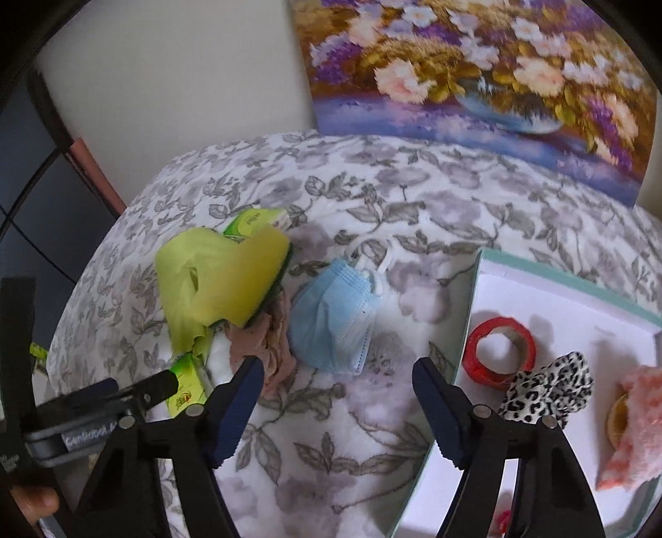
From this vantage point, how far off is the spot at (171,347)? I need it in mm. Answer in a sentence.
In this image, the depth of the spot at (171,347) is roughly 226 mm.
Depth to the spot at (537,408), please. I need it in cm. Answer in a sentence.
From where the picture was taken, the spot at (537,408) is about 9.5 cm away.
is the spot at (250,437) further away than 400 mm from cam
no
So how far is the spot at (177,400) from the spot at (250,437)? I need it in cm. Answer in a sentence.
The real-world distance between the spot at (177,400) and the spot at (250,437) is approximately 7.0 cm.
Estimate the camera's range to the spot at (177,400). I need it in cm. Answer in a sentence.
Looking through the camera, the spot at (177,400) is about 17.0 cm away.
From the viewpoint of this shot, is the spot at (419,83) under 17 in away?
yes
